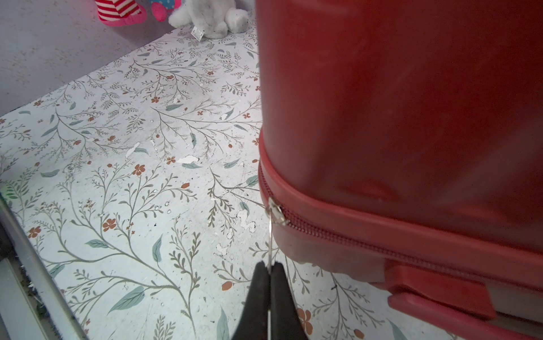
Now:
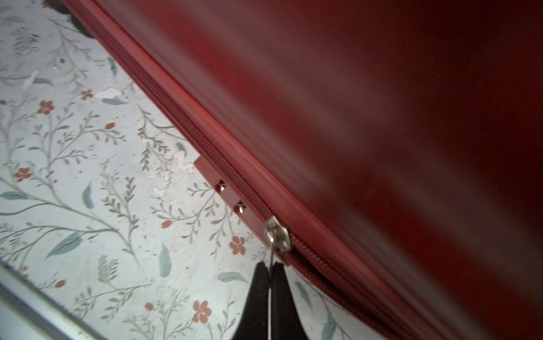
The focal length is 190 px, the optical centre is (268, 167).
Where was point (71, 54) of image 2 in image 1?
[164, 131]
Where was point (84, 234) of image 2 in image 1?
[148, 289]
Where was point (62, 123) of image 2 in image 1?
[148, 182]
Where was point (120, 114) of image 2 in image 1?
[194, 176]
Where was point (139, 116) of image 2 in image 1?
[210, 177]
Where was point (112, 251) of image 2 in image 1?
[171, 312]
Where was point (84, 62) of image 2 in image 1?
[173, 136]
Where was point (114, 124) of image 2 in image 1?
[188, 184]
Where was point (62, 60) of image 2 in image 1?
[157, 135]
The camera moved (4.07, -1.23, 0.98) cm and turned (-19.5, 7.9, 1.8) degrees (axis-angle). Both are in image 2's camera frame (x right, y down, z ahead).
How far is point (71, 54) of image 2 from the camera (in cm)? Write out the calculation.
Match in image 1: (164, 131)
Lens distortion: small, but non-square pixels can throw off triangulation
Estimated depth ≈ 25.5 cm
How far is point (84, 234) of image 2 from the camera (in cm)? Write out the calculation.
Match in image 1: (148, 289)
Lens distortion: small, but non-square pixels can throw off triangulation
Estimated depth ≈ 19.6 cm
